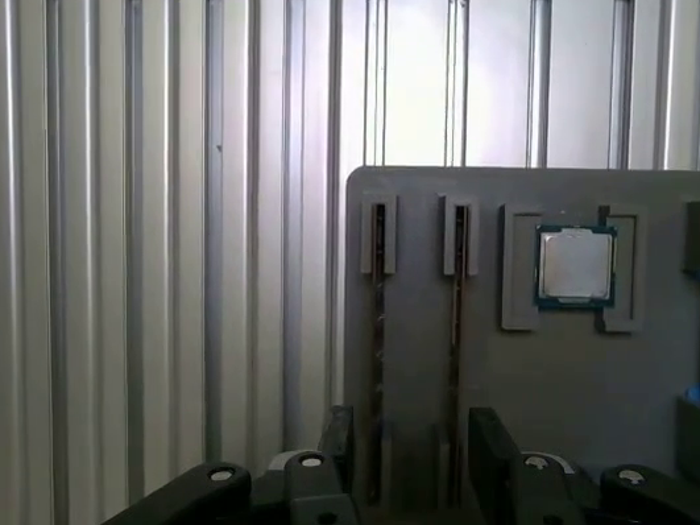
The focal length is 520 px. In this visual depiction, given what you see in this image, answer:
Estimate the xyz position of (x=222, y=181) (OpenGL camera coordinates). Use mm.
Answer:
(-62, 40, -257)

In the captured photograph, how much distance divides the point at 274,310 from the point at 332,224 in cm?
5.1

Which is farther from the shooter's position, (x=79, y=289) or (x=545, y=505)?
(x=79, y=289)

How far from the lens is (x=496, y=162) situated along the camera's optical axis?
0.246m

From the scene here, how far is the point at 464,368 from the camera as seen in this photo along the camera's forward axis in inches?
9.73

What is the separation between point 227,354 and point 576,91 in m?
0.212

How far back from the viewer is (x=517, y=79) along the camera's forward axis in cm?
24.4

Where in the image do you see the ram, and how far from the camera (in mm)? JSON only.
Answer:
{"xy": [454, 302], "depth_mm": 241}

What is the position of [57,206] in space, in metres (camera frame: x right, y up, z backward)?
(-0.146, 0.028, -0.266)

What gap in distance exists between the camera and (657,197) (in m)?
0.235

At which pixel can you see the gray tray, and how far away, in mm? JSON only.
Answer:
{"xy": [638, 389], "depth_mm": 241}

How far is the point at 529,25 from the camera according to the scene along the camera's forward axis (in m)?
0.242

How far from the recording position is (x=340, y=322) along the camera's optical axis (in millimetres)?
256

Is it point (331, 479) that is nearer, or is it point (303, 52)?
point (331, 479)

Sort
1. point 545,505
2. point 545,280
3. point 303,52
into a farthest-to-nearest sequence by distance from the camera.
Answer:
point 303,52 > point 545,280 > point 545,505

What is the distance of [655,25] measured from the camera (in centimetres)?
23.8

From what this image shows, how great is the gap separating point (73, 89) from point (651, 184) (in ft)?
0.927

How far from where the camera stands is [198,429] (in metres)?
0.265

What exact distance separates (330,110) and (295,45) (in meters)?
0.036
